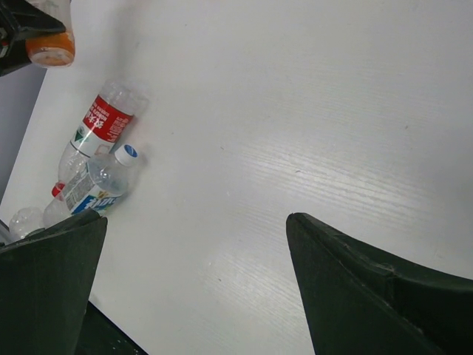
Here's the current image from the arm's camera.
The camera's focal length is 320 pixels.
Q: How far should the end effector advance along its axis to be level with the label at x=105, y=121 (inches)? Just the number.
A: 11.7
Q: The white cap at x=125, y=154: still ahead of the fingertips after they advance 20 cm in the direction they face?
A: yes
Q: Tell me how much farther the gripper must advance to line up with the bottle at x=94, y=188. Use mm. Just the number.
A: 202
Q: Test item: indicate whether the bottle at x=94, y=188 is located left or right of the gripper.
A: left
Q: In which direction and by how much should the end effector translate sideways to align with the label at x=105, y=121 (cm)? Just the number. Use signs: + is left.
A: +14.4
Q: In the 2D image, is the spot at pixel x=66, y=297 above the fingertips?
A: no
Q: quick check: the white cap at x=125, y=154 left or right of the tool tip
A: left
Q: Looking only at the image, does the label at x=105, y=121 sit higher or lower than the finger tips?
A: higher
